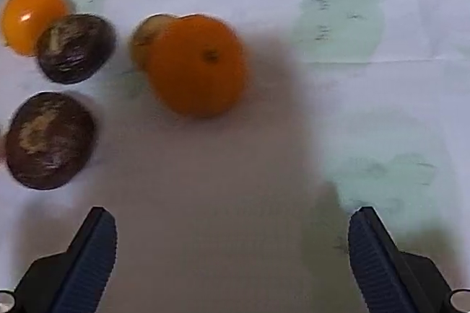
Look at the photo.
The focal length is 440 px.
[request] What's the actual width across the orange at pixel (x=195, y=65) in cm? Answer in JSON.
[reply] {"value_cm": 3.8}
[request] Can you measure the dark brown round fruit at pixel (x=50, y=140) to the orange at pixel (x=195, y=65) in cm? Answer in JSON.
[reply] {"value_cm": 6.3}
